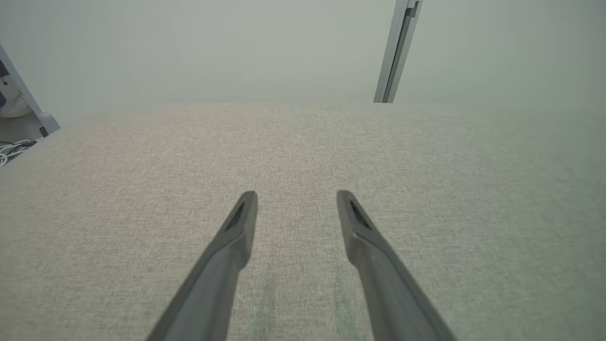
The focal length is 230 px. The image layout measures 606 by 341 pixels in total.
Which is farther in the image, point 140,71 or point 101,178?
point 140,71

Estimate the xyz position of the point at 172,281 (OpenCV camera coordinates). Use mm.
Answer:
(-81, 75, 147)

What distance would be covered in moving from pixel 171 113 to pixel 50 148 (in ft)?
0.485

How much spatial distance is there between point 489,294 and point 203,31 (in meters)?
0.607

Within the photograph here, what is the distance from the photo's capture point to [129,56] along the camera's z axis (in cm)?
51.6

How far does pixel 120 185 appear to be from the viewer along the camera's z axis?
214 mm

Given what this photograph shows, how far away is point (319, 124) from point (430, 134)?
0.137 m

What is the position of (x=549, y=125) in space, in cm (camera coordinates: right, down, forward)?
(39.0, -6.1, 34.5)

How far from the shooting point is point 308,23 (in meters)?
0.510

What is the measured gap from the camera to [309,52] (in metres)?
0.549

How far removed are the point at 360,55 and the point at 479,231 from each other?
19.82 inches

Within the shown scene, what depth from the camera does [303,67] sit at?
0.570 m

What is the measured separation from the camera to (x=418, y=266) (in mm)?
155

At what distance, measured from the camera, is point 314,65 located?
0.569m

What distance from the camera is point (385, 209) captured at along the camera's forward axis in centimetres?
19.0

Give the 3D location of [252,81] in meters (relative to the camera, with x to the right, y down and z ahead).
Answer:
(-0.118, -0.204, 0.579)

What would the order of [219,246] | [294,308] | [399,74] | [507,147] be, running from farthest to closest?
[399,74]
[507,147]
[294,308]
[219,246]

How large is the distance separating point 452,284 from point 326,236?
86mm

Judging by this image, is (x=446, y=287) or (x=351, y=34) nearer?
(x=446, y=287)

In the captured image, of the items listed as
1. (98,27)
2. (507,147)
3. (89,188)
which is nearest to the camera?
(89,188)

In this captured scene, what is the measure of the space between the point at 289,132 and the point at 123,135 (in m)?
0.211

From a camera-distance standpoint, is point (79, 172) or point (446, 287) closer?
point (446, 287)

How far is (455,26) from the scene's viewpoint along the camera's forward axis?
53.6 centimetres
